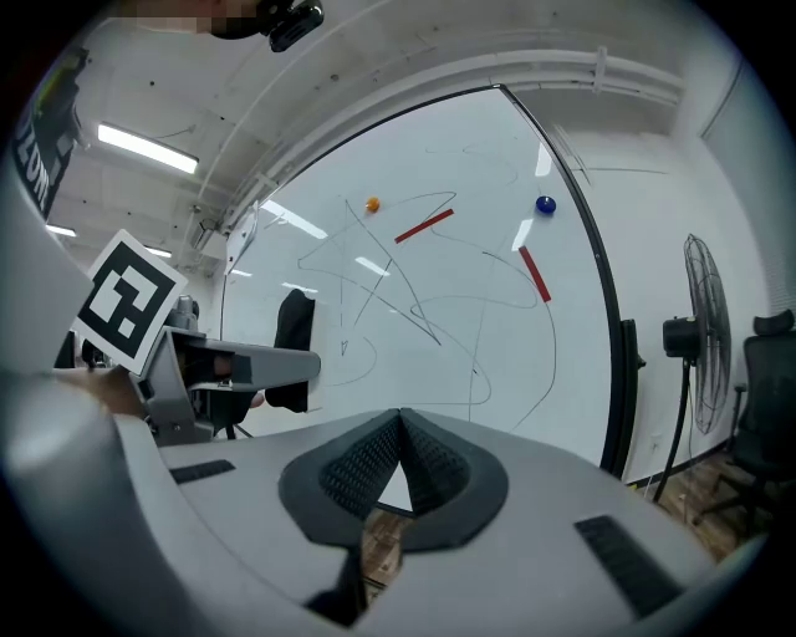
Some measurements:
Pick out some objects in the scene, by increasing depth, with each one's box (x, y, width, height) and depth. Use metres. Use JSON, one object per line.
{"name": "blue round magnet", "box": [536, 195, 20, 19], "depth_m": 0.202}
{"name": "fluorescent ceiling light", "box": [511, 219, 21, 32], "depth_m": 0.224}
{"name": "whiteboard", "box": [223, 88, 389, 376], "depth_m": 0.269}
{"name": "fluorescent ceiling light", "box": [260, 200, 68, 39], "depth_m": 0.500}

